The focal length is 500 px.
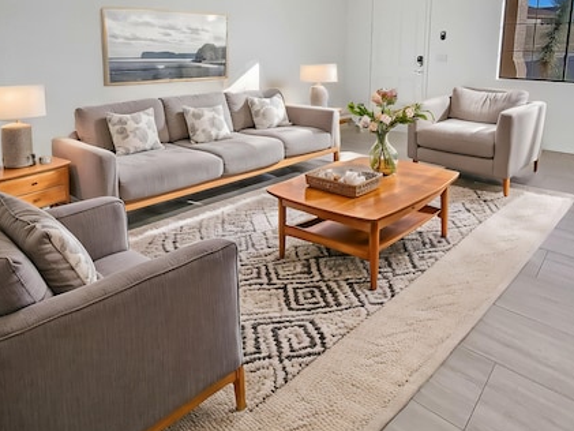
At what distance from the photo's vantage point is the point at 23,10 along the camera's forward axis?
374 cm

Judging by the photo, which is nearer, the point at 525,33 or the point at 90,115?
the point at 90,115

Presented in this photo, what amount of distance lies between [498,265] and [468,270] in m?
0.21

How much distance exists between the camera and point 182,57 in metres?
5.00

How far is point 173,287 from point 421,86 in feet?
19.9

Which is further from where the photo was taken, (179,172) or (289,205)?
(179,172)

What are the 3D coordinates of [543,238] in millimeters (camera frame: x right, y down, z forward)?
(1733, 145, 3471)

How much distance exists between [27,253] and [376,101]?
242 centimetres

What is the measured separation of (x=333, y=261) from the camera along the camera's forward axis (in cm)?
313

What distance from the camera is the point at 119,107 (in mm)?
4168

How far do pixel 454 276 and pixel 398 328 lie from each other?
2.24ft

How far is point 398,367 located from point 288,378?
0.46 meters

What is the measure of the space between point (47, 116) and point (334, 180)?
8.45 ft

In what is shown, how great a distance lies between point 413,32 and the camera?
6716 millimetres

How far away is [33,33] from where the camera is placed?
383cm

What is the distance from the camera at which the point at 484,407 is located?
1944mm

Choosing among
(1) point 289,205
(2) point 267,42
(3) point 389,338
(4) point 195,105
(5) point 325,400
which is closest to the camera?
(5) point 325,400

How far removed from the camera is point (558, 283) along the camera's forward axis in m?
2.87

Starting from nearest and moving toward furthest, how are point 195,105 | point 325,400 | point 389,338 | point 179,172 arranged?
point 325,400
point 389,338
point 179,172
point 195,105

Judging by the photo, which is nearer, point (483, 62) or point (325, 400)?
point (325, 400)

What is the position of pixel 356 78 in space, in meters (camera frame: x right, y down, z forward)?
(1.04, -2.06, 7.43)

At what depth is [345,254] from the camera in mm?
3172

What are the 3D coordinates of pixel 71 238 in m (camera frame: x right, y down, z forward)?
(-0.70, 0.07, 1.63)
